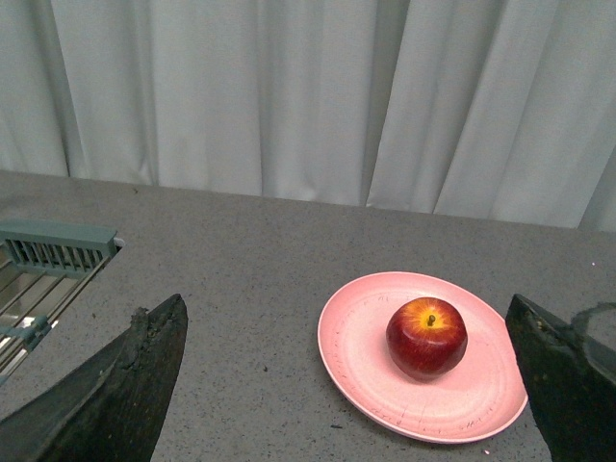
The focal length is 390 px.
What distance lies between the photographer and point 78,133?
732mm

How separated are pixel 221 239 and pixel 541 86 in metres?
0.556

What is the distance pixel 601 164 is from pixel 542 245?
0.548ft

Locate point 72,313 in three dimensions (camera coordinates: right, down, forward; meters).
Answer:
(-0.293, 0.095, 0.476)

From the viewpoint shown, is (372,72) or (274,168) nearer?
(372,72)

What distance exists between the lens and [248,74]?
2.035 feet

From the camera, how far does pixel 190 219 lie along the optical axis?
26.15 inches

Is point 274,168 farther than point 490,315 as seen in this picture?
Yes

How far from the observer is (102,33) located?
0.614 m

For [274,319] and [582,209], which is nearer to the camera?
[274,319]

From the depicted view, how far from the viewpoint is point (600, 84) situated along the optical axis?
1.896 ft

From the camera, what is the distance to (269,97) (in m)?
0.646

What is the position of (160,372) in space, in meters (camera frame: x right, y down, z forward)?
(-0.032, 0.029, 0.083)

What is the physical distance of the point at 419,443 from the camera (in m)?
0.357

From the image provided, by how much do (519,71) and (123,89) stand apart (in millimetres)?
647

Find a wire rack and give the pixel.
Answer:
(58, 249)

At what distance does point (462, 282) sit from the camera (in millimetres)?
562

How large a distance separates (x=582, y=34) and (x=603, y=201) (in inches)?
11.99
